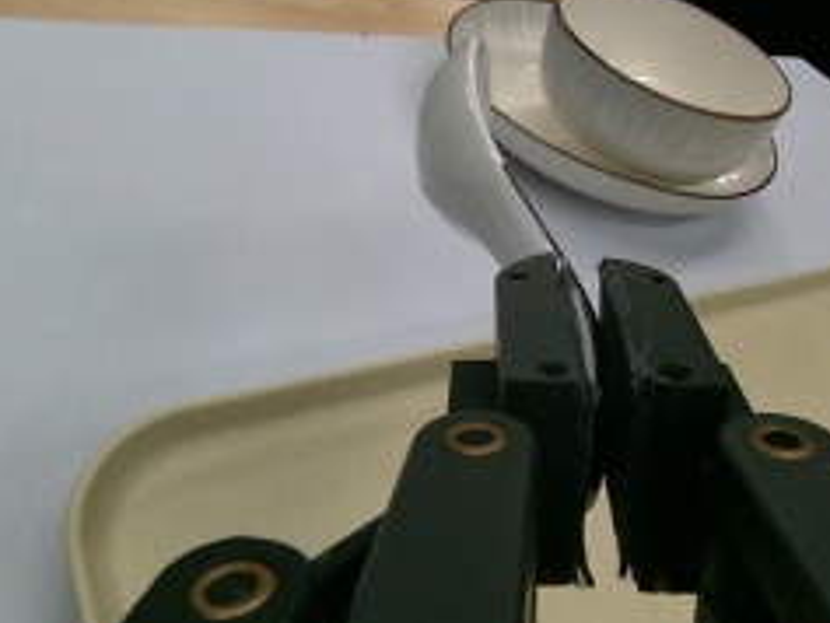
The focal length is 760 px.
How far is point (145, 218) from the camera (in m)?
0.26
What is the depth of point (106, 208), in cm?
25.9
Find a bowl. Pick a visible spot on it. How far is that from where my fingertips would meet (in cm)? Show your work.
Where the fingertips would meet: at (572, 325), depth ≈ 11.2 cm
Bowl: at (670, 124), depth ≈ 30.6 cm
Ahead = object depth - fingertip depth = 30.6 - 11.2 = 19.4 cm
Right of the fingertips ≈ 5.7 cm
Down from the fingertips ≈ -7.8 cm
Straight-line distance = √(ahead² + right² + down²) = √(19.4² + 5.7² + (-7.8)²) = 21.7 cm
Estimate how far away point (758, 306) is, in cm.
33.7
